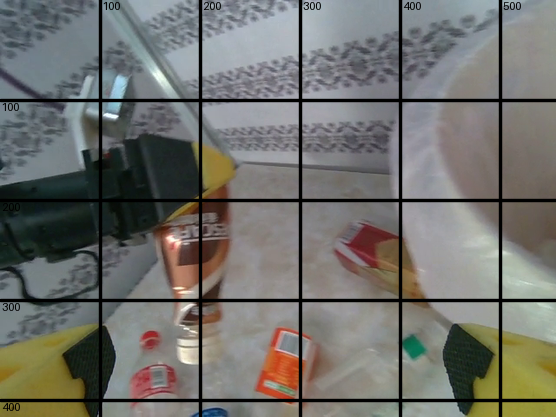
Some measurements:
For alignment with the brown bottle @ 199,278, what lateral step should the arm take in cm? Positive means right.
-5.8
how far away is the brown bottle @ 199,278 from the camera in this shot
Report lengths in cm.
25.2
